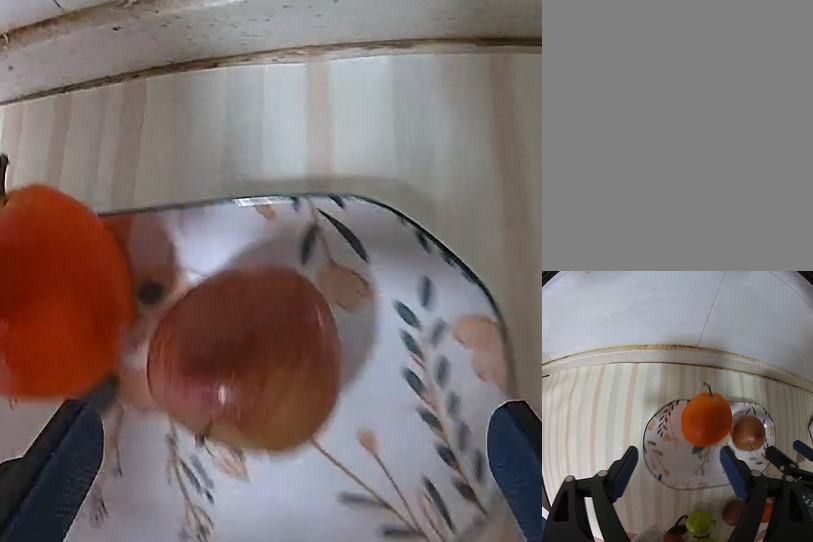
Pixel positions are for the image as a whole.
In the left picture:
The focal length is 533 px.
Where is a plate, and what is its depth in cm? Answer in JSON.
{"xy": [417, 536], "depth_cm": 17.6}
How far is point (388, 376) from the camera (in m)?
0.20
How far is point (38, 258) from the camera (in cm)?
16.3
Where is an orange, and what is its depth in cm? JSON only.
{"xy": [36, 293], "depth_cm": 16.2}
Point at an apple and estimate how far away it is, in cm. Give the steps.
Position in the image: (248, 356)
Endpoints: (148, 342), (342, 368)
Apparent span = √((342 - 148)² + (368 - 342)²) = 196 px
Real span ≈ 5.9 cm
Distance = focal length × real span / apparent span = 533 × 5.9 / 196 = 16.0 cm
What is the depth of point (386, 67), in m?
0.23
